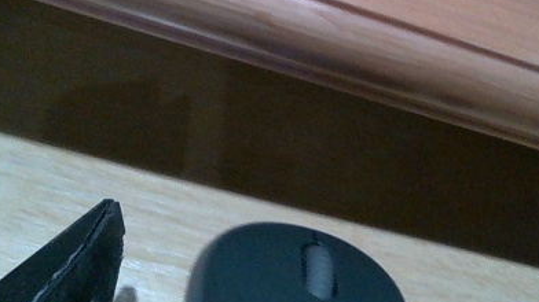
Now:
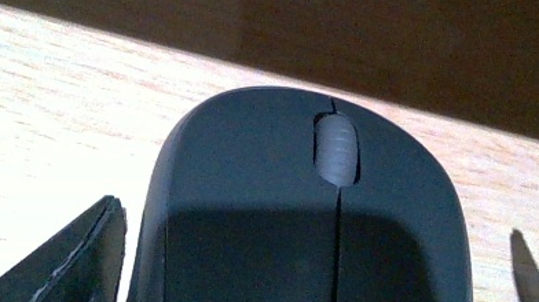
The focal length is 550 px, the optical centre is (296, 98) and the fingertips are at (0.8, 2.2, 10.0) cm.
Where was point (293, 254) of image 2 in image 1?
out of view
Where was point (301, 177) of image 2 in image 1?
[296, 294]
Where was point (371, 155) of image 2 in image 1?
[345, 276]
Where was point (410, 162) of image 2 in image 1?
[372, 280]
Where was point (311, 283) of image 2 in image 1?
out of view
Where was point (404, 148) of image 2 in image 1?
[368, 270]
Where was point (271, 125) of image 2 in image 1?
[272, 255]
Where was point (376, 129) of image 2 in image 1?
[347, 255]
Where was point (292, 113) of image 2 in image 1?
[285, 244]
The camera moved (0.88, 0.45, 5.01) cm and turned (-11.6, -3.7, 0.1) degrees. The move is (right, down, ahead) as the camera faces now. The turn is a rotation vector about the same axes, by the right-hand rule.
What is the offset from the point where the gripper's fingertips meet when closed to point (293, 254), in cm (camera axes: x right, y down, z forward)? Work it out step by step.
Same point in image 1: out of view, so can't triangulate
Estimated depth ≈ 8.5 cm
Right of the camera = (x - centre x) × depth / focal length = (293 - 296) × 8.5 / 550 = 0.0 cm
Down from the camera = (y - centre y) × depth / focal length = (254 - 98) × 8.5 / 550 = 2.4 cm
Offset = (right, down, depth) - fingertips = (0.0, 2.4, 8.5) - (0.8, 2.2, 10.0) = (-0.8, 0.2, -1.5) cm
Would the fingertips close on that exact spot? yes
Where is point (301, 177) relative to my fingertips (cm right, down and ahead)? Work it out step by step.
Same point in image 1: (296, 294)
Lens distortion: small
Corrected for the turn = (296, 294) rotated by (11.6, 3.7, -0.1) degrees = (331, 176)
Parallax in x = 331 - 301 = 30 px
Pixels from centre = 331 - 296 = 35 px
Depth = (focal length × move right - pixels from centre × move ahead) / parallax = (550 × 0.88 - 35 × 5.01) / 30 = (484 - 175.35) / 30 = 308.65 / 30 = 10.3 cm
Right of the camera = (x - centre x) × depth / focal length = (301 - 296) × 10.3 / 550 = 0.1 cm
Down from the camera = (y - centre y) × depth / focal length = (177 - 98) × 10.3 / 550 = 1.5 cm
Offset = (right, down, depth) - fingertips = (0.1, 1.5, 10.3) - (0.8, 2.2, 10.0) = (-0.7, -0.7, 0.3) cm
Would the fingertips close on that exact spot? maybe
